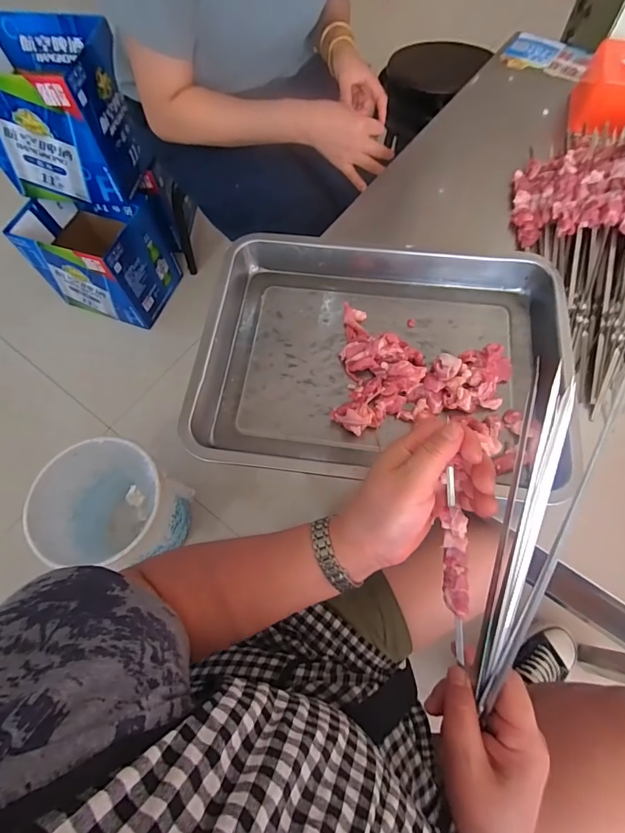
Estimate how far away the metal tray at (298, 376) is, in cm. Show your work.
Endpoints: (199, 342), (571, 373)
Physical size ~ 42.0 cm
Size in pixels = sqrt((571 - 199)**2 + (373 - 342)**2) = 373 px
Focal length ~ 420 px
Depth = focal length * physical size / size in pixels = 420 * 42.0 / 373 = 47.3 cm
